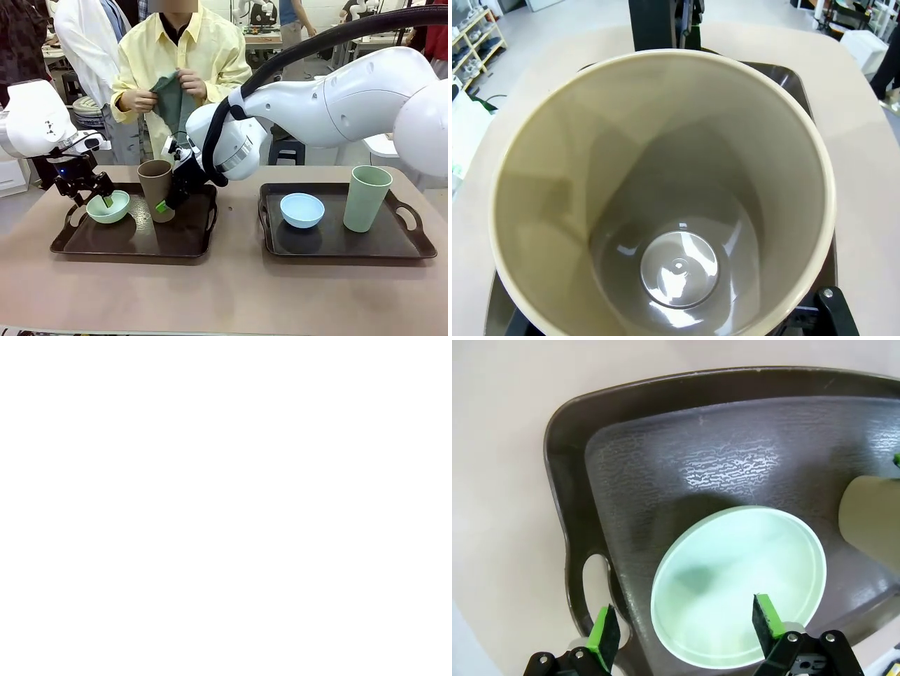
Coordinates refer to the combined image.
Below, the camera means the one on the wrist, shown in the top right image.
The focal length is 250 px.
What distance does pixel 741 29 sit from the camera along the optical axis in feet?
1.202

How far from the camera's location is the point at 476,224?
22.9cm

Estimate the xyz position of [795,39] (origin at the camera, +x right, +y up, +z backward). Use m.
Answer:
(0.193, 0.223, -0.351)

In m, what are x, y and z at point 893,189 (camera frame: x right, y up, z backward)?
(0.235, -0.017, -0.207)

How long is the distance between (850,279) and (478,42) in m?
3.293

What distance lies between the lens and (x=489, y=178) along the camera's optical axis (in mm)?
260

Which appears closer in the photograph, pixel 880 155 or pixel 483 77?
pixel 880 155

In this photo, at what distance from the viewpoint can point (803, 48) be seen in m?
0.336

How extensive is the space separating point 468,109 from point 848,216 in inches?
25.04

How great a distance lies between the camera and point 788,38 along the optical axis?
1.153ft

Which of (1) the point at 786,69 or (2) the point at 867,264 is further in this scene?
(1) the point at 786,69

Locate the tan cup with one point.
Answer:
[663, 175]

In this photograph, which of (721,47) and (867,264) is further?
(721,47)

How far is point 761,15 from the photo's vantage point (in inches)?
83.39

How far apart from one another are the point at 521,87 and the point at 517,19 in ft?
13.238

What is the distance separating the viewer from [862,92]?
0.928ft

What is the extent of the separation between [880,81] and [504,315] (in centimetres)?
220.3

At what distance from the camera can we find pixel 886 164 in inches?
8.80
